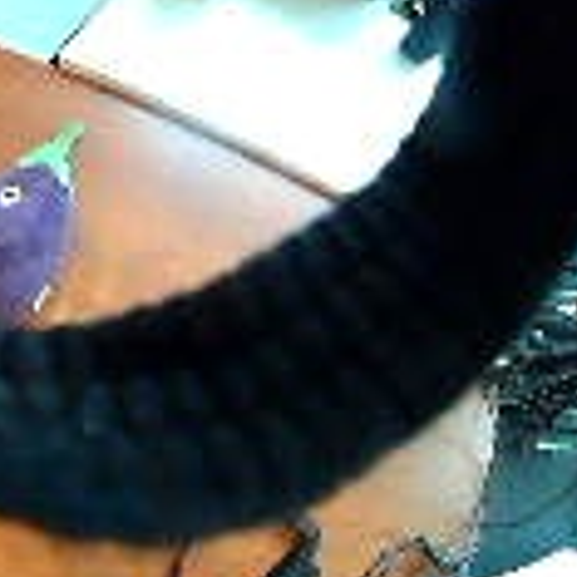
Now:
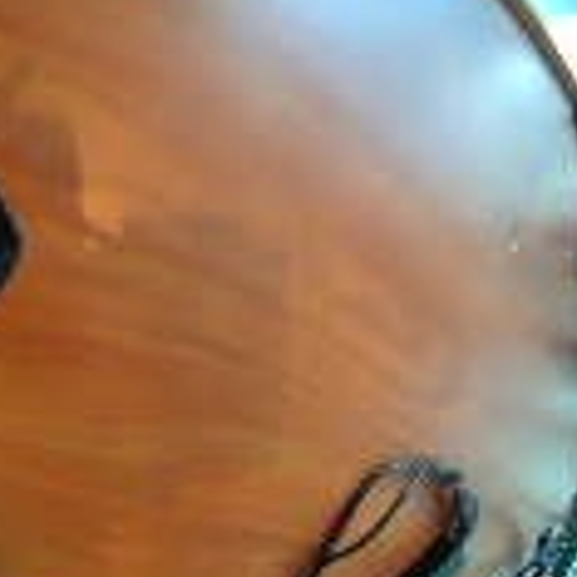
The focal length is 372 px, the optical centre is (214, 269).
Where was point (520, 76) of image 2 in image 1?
[264, 204]
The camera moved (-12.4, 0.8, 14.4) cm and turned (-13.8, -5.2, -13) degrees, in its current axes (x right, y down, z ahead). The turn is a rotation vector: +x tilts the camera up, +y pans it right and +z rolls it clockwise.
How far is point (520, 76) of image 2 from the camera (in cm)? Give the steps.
Same point in image 1: (264, 204)
Lens distortion: too large to triangulate
Estimated depth ≈ 21.1 cm
